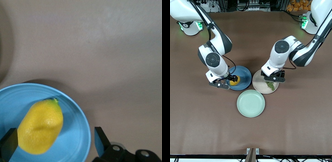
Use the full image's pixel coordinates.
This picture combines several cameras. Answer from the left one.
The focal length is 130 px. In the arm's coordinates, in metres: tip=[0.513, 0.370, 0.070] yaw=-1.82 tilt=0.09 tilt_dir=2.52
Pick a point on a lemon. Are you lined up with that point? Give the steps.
Lemon: at (40, 126)
Going straight down, the gripper lands at: (57, 120)
Error right in the image ≈ -0.022 m
Error up in the image ≈ -0.004 m
Image right, in the arm's axes = (cos(yaw), sin(yaw)) = (cos(-1.82), sin(-1.82)) = (-0.247, -0.969)
Image up, in the arm's axes = (-sin(yaw), cos(yaw)) = (0.969, -0.247)
Move = error right * image right + error up * image up = -0.022 * (-0.247, -0.969) + (-0.004) * (0.969, -0.247) = (0.002, 0.022) m
Target = tip + move = (0.513, 0.370) + (0.002, 0.022) = (0.515, 0.392) m
Distance to move = sqrt(0.002^2 + 0.022^2) = 0.022 m
Lined up (within 0.02 m)? 0.022 >= 0.02, so no
